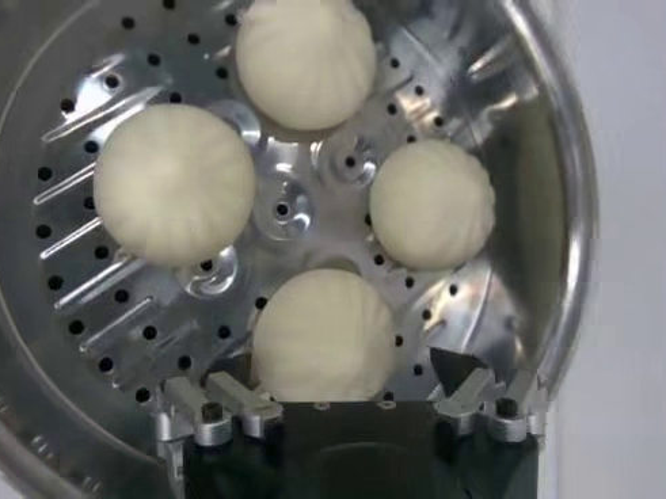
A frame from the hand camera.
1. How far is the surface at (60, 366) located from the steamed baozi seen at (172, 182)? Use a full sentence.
The vector from the surface at (60, 366) to the steamed baozi seen at (172, 182) has a length of 10.1 cm.
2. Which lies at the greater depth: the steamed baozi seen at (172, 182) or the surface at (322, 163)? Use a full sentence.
Depth comparison of the steamed baozi seen at (172, 182) and the surface at (322, 163): the farther is the surface at (322, 163).
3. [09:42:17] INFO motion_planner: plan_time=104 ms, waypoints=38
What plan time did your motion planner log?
104 ms
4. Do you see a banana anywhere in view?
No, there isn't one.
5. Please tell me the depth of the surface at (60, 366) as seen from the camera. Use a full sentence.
The z-distance from the camera to the surface at (60, 366) is 20.1 cm.
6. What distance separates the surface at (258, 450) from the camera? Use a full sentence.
The distance between the lens and the surface at (258, 450) is 14.1 cm.
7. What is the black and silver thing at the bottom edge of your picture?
It is my gripper, with its jaws reaching into view.
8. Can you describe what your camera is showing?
My camera looks down at four pale, round buns in a shiny metal steamer with holes in its base, with my gripper at the bottom edge.
